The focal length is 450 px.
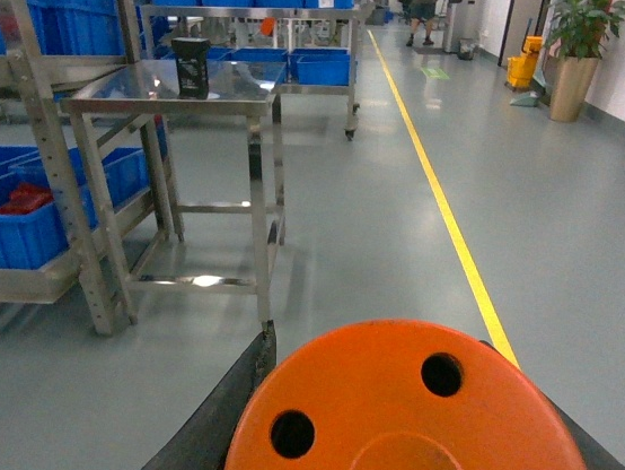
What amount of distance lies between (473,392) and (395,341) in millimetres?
16

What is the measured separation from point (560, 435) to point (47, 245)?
1.455 m

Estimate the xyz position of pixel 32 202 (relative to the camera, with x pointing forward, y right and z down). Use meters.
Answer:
(1.517, -0.936, -0.107)

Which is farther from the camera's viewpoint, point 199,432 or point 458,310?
point 458,310

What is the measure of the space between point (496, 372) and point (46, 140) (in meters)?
1.339

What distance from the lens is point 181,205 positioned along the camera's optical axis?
201.0 centimetres

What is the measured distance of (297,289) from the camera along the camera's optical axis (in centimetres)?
180.4

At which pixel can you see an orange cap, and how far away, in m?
(410, 426), 0.070 m

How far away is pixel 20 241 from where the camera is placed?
1.230 m

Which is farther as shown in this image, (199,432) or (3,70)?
(3,70)

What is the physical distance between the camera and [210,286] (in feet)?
4.867

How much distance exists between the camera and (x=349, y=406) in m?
0.070

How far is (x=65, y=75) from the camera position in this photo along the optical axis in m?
1.252

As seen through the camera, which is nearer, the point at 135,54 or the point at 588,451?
the point at 588,451

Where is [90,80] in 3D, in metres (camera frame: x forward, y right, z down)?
(1.391, -0.676, -0.470)

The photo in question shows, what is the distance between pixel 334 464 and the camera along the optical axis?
2.68 inches

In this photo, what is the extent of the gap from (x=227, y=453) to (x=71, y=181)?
1.376m

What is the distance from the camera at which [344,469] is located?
0.068 meters
